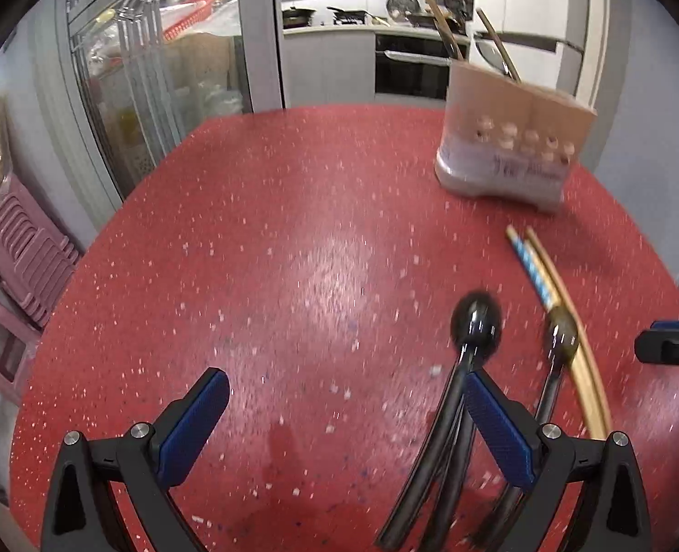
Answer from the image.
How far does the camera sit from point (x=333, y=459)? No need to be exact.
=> Looks like 111 millimetres.
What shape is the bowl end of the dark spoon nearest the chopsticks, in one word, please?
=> Oval
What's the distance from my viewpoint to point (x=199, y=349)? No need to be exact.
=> 151 millimetres.
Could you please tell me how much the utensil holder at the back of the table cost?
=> The photo can't show what the utensil holder cost, so I can't tell.
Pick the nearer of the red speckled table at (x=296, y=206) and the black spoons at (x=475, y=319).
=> The black spoons is the nearer one.
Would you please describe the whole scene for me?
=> A red speckled table fills most of the view, with dark spoons and light wooden chopsticks lying on its right side and a utensil holder standing toward the back. Black gripper fingers with blue pads reach in from the bottom edge. Behind the table there is a kitchen area with a counter and cookware, and pinkish plastic stools are stacked at the left.
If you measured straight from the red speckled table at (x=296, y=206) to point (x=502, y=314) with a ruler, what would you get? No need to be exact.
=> About 185 millimetres, straight-line.
